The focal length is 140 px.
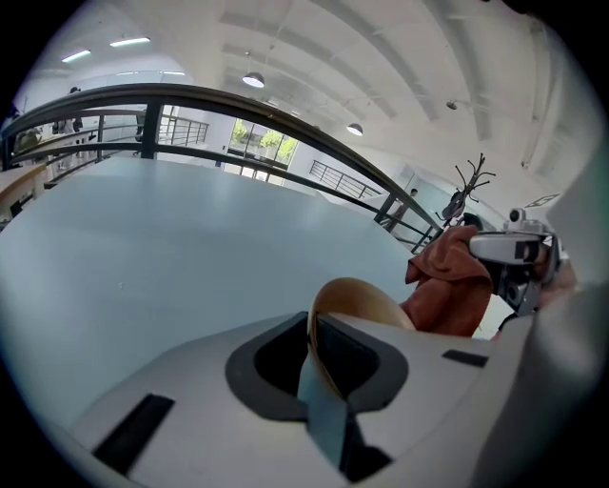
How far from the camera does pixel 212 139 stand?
4747 mm

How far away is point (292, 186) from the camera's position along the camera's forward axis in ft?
23.026

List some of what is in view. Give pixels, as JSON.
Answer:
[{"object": "cloth", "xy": [450, 282]}]

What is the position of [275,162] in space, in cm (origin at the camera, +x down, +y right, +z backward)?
(-400.1, -155.8, -650.2)

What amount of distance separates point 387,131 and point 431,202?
2.854 meters

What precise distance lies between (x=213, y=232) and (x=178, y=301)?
0.389 feet

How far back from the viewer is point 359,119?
14.035ft

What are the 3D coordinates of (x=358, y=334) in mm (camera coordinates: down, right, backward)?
(51, 28, -70)

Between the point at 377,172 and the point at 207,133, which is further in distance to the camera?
the point at 207,133

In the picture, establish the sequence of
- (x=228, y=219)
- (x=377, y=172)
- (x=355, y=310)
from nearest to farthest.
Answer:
(x=355, y=310), (x=228, y=219), (x=377, y=172)

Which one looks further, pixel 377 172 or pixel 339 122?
pixel 339 122

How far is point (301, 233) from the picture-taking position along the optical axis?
1.002ft

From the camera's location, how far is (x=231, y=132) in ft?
16.113

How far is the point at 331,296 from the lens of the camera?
5.12 inches

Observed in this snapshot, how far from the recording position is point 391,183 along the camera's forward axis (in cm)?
84.7

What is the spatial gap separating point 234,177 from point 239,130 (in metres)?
7.133

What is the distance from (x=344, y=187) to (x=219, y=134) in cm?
585.7

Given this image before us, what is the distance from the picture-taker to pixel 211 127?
439.5cm
